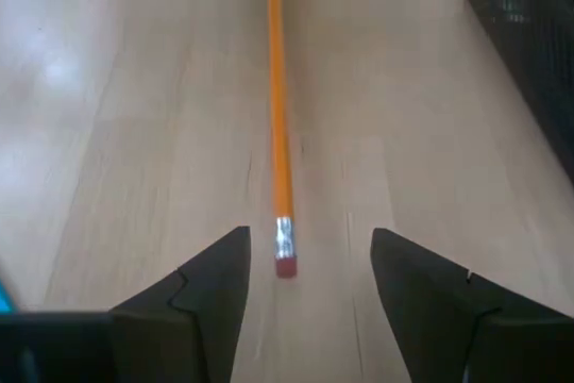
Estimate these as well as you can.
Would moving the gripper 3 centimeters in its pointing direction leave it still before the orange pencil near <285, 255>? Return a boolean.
False
